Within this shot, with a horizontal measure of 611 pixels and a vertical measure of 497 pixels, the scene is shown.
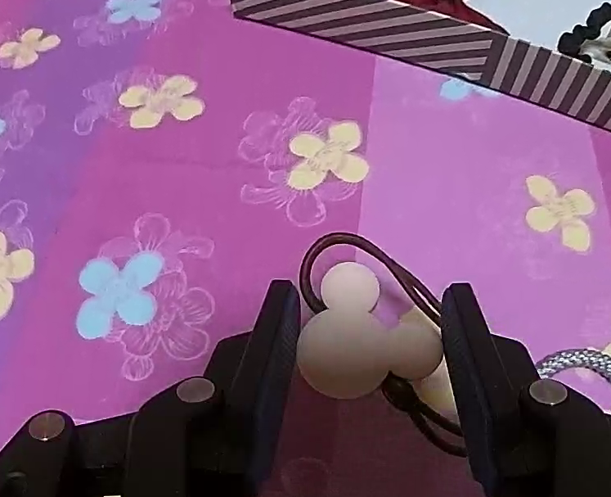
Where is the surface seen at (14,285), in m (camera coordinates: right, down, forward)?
(-0.126, 0.020, 0.191)

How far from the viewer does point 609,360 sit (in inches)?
6.56

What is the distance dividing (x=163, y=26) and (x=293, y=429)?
227mm

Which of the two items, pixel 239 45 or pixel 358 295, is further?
pixel 239 45

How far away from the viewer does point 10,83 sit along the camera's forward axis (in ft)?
0.814

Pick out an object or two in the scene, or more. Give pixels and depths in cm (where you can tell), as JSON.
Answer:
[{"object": "pale mouse-head charm", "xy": [351, 332], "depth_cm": 11.9}, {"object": "striped tray", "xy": [457, 45], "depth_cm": 22.1}, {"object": "silver-white cord bracelet", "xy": [596, 377]}]

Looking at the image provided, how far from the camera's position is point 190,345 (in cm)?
18.1

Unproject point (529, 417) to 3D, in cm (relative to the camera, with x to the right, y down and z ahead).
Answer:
(3.6, 2.9, 7.5)

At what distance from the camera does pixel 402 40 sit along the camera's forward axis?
235 millimetres

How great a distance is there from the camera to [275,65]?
24.8 centimetres

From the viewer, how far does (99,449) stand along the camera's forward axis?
7.6 centimetres

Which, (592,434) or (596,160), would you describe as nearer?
(592,434)

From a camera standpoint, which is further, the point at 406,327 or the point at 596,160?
the point at 596,160

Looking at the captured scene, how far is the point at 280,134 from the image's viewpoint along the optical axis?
0.226 m

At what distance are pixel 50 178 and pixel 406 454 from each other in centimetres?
19.3

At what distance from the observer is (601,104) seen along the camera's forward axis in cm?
21.2

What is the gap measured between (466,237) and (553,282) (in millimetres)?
41

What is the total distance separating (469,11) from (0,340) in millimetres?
279
